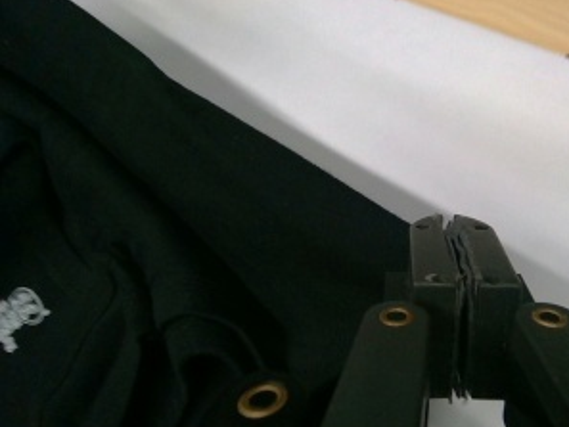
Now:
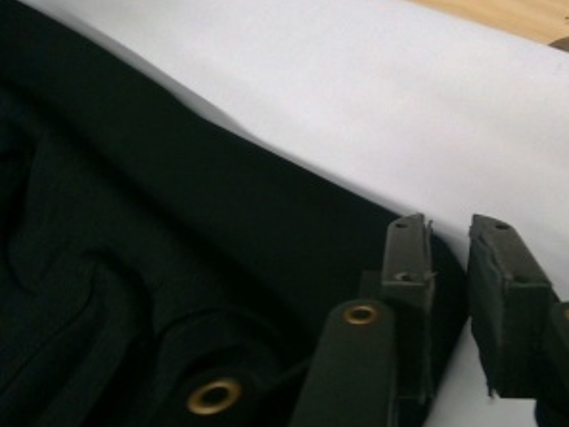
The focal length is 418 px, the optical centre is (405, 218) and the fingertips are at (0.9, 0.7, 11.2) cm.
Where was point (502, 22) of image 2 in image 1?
[526, 36]
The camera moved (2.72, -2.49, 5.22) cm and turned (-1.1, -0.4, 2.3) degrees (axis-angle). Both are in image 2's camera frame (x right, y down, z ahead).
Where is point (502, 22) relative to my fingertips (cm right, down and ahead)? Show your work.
In image 1: (526, 36)
Lens distortion: small
Corrected for the turn = (526, 36) rotated by (1.1, 0.4, -2.3) degrees = (523, 21)
Disparity in x = 523 - 502 = 21 px
Pixels from centre = 523 - 405 = 118 px
Depth = (focal length * move right - pixels from centre * move ahead) / disparity = (418 * 2.72 - 118 * 5.22) / 21 = (1136.96 - 615.96) / 21 = 521 / 21 = 24.8 cm
Right of the camera = (x - centre x) * depth / focal length = (502 - 405) * 24.8 / 418 = 5.8 cm
Down from the camera = (y - centre y) * depth / focal length = (22 - 218) * 24.8 / 418 = -11.6 cm
From the fingertips = (right, down, depth) - fingertips = (5.8, -11.6, 24.8) - (0.9, 0.7, 11.2) = (4.9, -12.3, 13.6) cm
Between the fingers? no
